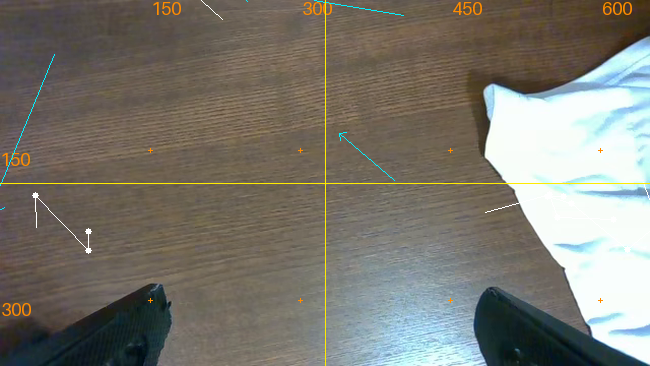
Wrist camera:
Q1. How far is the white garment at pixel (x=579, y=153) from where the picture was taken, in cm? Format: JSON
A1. {"estimate_cm": 27.5}

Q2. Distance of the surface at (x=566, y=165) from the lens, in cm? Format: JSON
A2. {"estimate_cm": 27.5}

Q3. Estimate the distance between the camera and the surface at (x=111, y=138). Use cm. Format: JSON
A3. {"estimate_cm": 24.6}

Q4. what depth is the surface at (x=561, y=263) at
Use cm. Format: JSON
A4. {"estimate_cm": 27.8}

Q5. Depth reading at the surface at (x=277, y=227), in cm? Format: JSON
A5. {"estimate_cm": 25.6}

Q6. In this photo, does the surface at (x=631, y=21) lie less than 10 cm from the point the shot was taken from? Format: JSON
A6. {"estimate": false}

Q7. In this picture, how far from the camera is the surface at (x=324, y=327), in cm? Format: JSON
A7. {"estimate_cm": 25.8}

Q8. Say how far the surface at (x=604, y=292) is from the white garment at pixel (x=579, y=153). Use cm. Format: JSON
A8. {"estimate_cm": 12.1}

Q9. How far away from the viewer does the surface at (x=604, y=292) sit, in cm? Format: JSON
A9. {"estimate_cm": 27.9}

